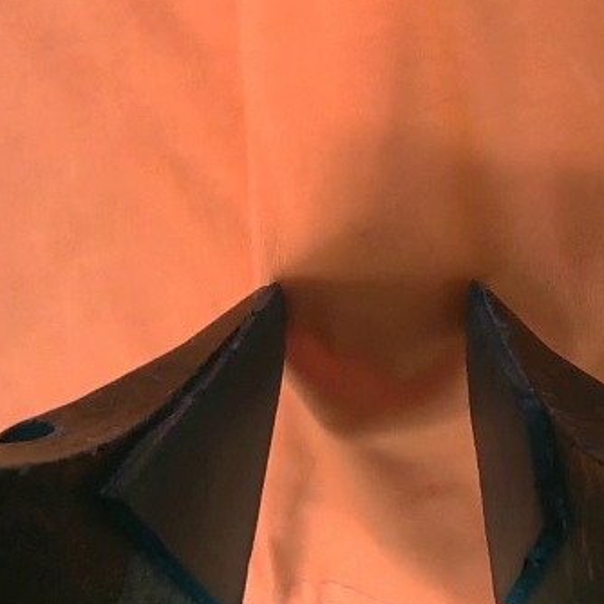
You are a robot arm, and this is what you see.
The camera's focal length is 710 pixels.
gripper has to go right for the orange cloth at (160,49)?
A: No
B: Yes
A: No
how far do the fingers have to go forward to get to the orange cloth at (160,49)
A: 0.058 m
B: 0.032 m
B: 0.032 m
